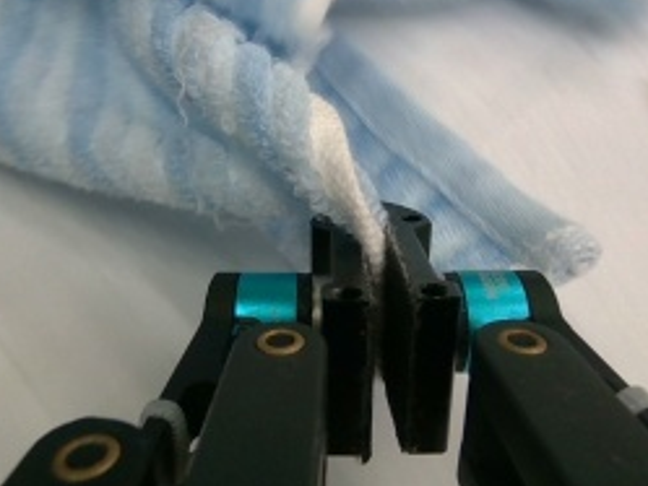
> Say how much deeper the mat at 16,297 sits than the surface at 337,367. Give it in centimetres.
4.4 centimetres
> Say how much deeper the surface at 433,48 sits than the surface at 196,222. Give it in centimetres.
6.5 centimetres
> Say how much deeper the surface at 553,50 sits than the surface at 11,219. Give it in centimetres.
5.6 centimetres
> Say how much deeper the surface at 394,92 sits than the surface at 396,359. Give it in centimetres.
6.8 centimetres
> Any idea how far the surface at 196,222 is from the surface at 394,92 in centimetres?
6.7 centimetres
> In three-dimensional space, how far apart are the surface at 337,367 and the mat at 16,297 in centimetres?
8.3 centimetres
